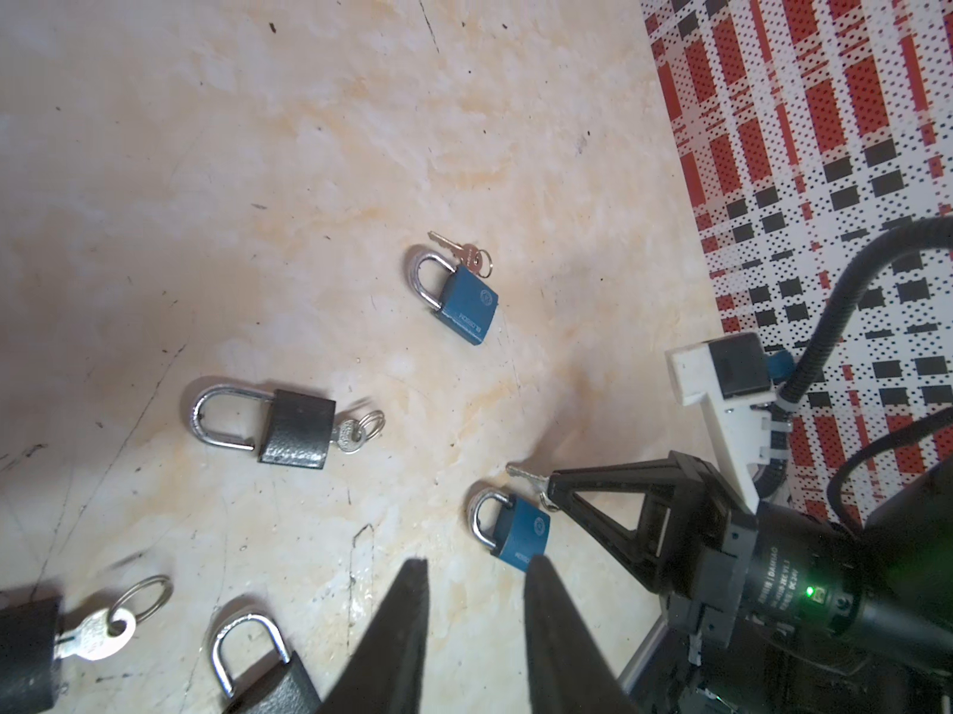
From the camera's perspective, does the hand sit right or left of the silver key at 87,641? Right.
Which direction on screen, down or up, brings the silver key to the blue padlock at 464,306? Up.
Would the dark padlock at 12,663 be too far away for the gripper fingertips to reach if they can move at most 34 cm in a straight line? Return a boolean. False
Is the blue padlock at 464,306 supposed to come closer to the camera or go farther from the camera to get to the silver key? Closer.
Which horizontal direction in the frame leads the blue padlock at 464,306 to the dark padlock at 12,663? Left.
